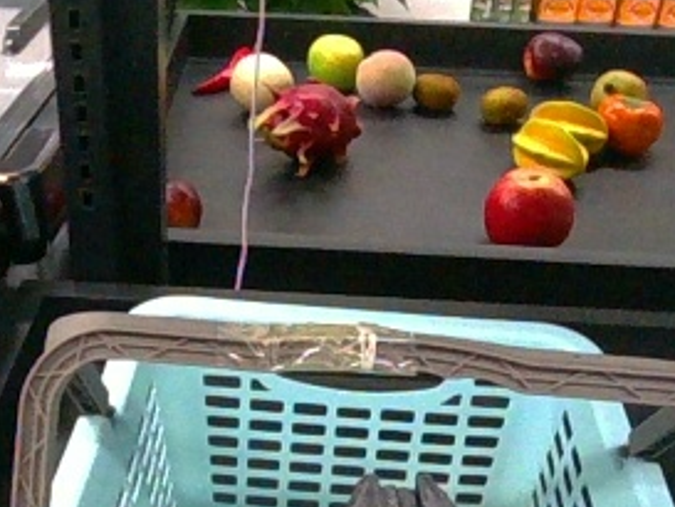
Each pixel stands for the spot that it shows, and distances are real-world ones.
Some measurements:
The distance separating the spot at (x=451, y=357) and the spot at (x=63, y=72) is roughly 57.1cm.
The spot at (x=139, y=201) is at a depth of 91.9cm.
Seen from the camera, the spot at (x=582, y=424) lies at a depth of 57.5cm.
The spot at (x=63, y=72) lies at roughly 83.9cm from the camera.
Ranking the spot at (x=451, y=357) and the spot at (x=557, y=134) by depth, the farther comes out as the spot at (x=557, y=134).
The distance from the camera to the spot at (x=95, y=218) is 89.8cm.
The camera's distance to the spot at (x=532, y=199) comes out to 110.4cm.
